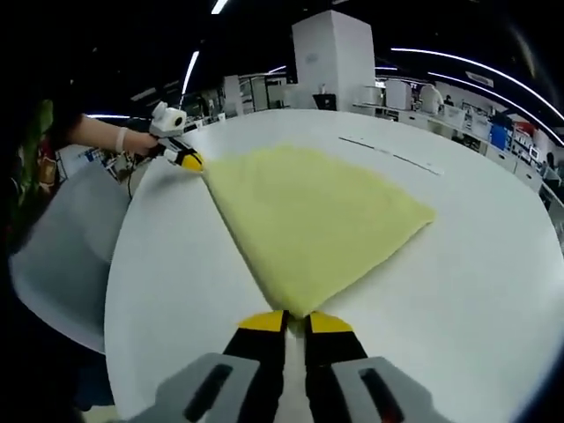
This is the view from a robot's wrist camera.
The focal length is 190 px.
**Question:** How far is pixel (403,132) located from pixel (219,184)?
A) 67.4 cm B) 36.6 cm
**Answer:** A) 67.4 cm

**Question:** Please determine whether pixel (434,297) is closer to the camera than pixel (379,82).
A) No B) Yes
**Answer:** B) Yes

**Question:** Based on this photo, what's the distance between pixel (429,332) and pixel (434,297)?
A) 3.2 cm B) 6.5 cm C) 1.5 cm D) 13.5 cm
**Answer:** A) 3.2 cm

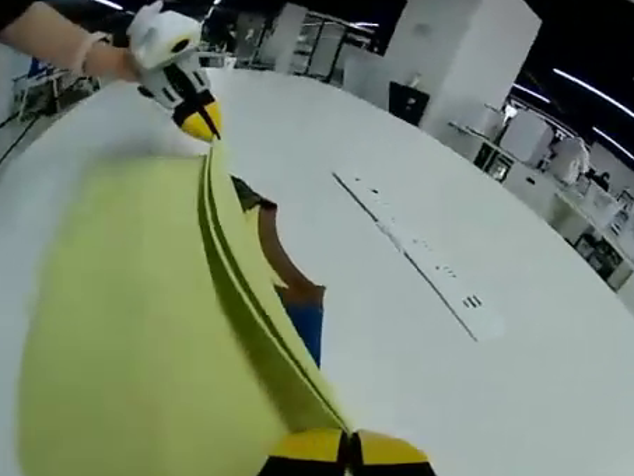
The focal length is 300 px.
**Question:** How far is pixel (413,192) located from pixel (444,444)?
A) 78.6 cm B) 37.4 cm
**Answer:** B) 37.4 cm

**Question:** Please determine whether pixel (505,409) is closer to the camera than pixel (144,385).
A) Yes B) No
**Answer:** B) No

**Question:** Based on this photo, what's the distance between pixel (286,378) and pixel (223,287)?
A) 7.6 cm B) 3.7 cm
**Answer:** A) 7.6 cm

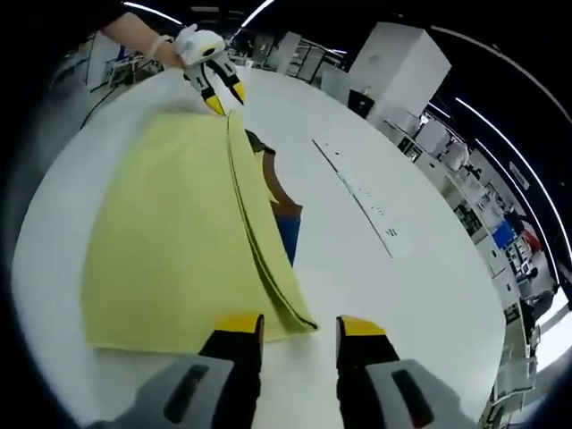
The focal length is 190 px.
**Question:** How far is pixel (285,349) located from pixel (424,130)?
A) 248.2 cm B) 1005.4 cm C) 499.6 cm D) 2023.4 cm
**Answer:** A) 248.2 cm

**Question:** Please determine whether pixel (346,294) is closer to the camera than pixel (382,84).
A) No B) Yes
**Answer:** B) Yes

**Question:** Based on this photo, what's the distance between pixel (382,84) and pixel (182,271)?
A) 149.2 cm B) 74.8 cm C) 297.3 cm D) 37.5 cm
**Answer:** C) 297.3 cm

